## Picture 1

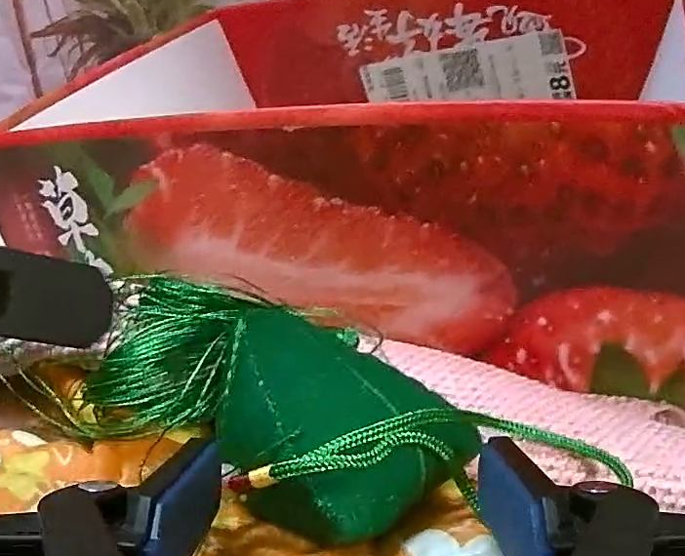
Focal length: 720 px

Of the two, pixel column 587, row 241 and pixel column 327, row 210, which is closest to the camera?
pixel column 587, row 241
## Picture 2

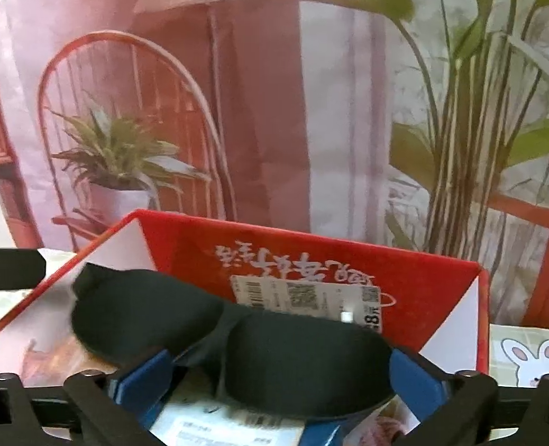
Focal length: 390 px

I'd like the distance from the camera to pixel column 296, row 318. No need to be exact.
259 millimeters
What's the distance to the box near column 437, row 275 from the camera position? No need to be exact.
263 millimeters
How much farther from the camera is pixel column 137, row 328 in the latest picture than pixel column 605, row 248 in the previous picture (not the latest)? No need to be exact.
38 millimeters
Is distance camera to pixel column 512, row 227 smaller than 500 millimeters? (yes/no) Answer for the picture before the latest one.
yes
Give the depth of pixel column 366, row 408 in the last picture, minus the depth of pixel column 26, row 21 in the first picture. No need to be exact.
-591 millimeters
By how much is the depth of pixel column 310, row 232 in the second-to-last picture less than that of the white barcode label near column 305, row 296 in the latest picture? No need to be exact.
66 millimeters
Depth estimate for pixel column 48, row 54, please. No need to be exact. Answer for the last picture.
548 millimeters
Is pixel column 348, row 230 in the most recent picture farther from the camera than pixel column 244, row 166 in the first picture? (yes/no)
yes
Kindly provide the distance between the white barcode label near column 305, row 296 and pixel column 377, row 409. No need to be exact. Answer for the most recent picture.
135 millimeters
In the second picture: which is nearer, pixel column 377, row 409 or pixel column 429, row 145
pixel column 377, row 409
